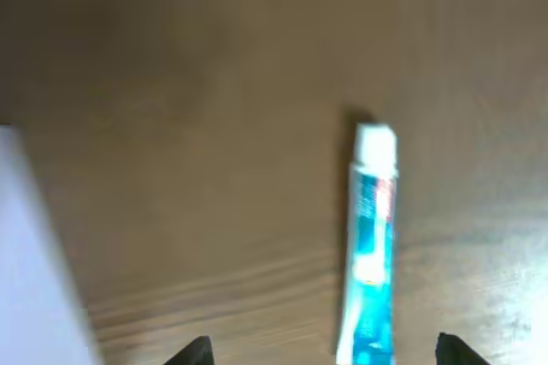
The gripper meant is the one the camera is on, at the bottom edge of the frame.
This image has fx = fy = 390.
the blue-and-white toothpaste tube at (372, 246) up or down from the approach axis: down
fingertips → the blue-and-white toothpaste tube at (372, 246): 11.7 cm
